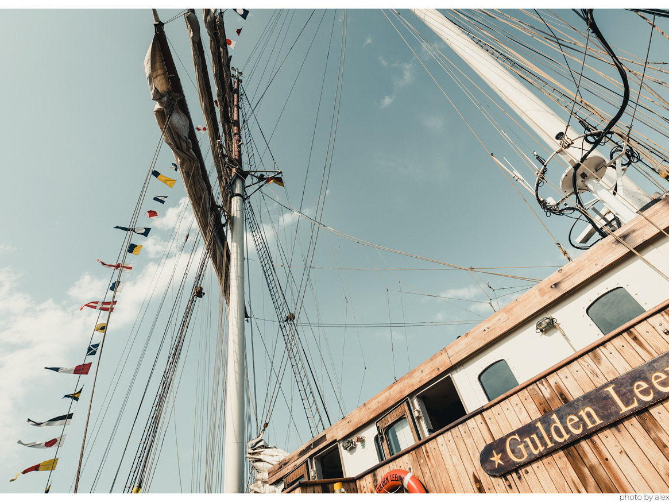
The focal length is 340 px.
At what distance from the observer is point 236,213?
494 inches

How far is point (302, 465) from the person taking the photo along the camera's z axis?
7378 millimetres

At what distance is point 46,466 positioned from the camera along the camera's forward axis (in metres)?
7.28

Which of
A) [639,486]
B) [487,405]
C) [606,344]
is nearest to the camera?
[639,486]

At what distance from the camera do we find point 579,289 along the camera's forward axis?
433 cm

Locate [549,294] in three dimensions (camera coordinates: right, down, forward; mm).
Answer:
(2921, 592, 4470)

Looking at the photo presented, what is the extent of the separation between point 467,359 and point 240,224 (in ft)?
29.2

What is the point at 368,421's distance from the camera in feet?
20.7

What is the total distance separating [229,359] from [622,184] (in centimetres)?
1024

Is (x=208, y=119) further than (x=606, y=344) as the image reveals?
Yes

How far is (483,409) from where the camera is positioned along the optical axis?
448cm

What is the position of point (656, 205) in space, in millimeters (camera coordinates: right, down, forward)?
(3851, -544, 3863)

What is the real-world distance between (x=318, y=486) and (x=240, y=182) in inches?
437

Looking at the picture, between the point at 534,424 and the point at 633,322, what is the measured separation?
5.20 ft

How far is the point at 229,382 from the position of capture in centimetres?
856

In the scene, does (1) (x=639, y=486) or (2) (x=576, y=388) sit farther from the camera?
(2) (x=576, y=388)

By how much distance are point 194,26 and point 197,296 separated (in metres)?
9.65

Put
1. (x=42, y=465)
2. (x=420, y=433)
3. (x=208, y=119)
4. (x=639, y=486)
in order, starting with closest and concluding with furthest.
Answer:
(x=639, y=486) < (x=420, y=433) < (x=42, y=465) < (x=208, y=119)

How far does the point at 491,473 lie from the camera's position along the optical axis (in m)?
4.12

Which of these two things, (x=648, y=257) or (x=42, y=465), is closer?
(x=648, y=257)

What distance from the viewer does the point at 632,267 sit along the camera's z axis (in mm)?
3983

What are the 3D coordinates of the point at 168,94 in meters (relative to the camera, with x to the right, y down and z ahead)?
(-5.19, -4.92, 11.08)

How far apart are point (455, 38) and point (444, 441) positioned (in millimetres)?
10368
